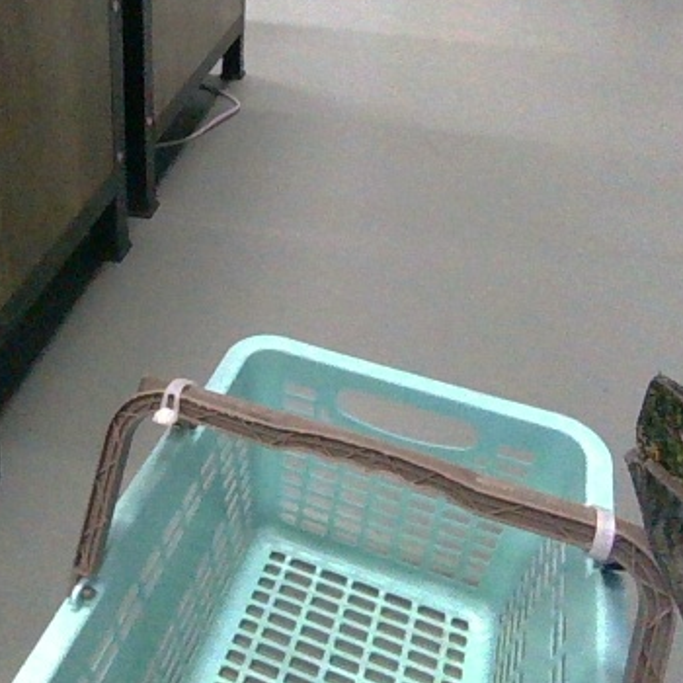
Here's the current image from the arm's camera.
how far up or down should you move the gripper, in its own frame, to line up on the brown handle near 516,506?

down: 8.2 inches

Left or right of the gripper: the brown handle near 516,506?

right

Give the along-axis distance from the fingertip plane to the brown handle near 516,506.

6.3 inches

